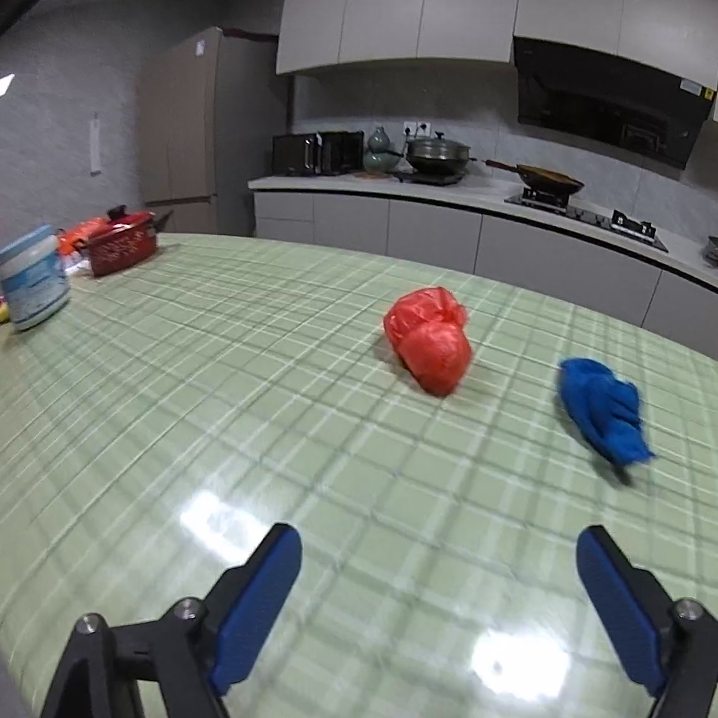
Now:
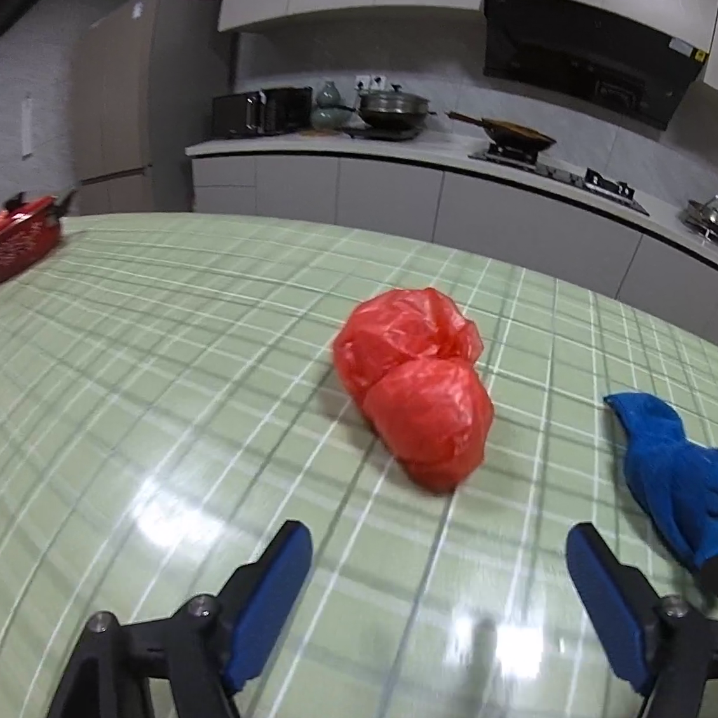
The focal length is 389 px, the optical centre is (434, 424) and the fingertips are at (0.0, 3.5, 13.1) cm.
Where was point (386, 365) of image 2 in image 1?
[412, 325]
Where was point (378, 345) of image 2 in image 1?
[409, 314]
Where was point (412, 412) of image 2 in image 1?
[424, 345]
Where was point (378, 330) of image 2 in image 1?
[409, 307]
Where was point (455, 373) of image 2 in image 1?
[449, 327]
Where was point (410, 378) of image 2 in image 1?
[425, 330]
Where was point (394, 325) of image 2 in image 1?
[418, 304]
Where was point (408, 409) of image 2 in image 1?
[422, 343]
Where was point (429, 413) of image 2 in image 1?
[433, 345]
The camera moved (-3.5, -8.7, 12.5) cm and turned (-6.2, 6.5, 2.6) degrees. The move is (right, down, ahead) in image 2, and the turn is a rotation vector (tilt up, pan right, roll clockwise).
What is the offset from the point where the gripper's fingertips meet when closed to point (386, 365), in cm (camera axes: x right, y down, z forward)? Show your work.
Same point in image 1: (412, 325)
Lens distortion: small
With the camera's turn undone = (412, 325) rotated by (6.2, -6.5, -2.6) degrees = (360, 279)
Shift in y = 279 - 365 = -86 px
Pixels from centre = 279 - 424 = -145 px
Depth = (focal length * move down - pixels from centre * move ahead) / shift = (389 * (-8.7) - (-145) * 12.5) / (-86) = (-3384.3 - (-1812.5)) / (-86) = -1571.8 / (-86) = 18.3 cm
Right of the camera = (x - centre x) * depth / focal length = (386 - 434) * 18.3 / 389 = -2.3 cm
Down from the camera = (y - centre y) * depth / focal length = (365 - 424) * 18.3 / 389 = -2.8 cm
From the fingertips = (right, down, depth) - fingertips = (-2.3, -2.8, 18.3) - (0.0, 3.5, 13.1) = (-2.3, -6.3, 5.2) cm
Between the fingers? no
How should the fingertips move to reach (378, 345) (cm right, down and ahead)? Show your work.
Same point in image 1: (409, 314)
Lens distortion: small
With the camera's turn undone = (409, 314) rotated by (6.2, -6.5, -2.6) degrees = (356, 267)
Shift in y = 267 - 345 = -78 px
Pixels from centre = 267 - 424 = -157 px
Depth = (focal length * move down - pixels from centre * move ahead) / shift = (389 * (-8.7) - (-157) * 12.5) / (-78) = (-3384.3 - (-1962.5)) / (-78) = -1421.8 / (-78) = 18.2 cm
Right of the camera = (x - centre x) * depth / focal length = (378 - 434) * 18.2 / 389 = -2.6 cm
Down from the camera = (y - centre y) * depth / focal length = (345 - 424) * 18.2 / 389 = -3.7 cm
From the fingertips = (right, down, depth) - fingertips = (-2.6, -3.7, 18.2) - (0.0, 3.5, 13.1) = (-2.6, -7.2, 5.1) cm
Between the fingers? no
